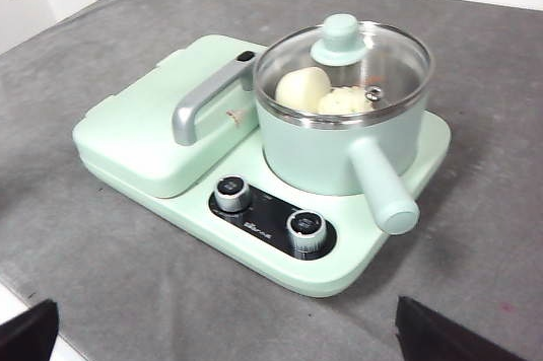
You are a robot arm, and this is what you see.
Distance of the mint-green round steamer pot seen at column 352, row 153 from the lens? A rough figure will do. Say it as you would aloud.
thirty-eight centimetres
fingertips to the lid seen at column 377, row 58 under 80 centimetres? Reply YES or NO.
YES
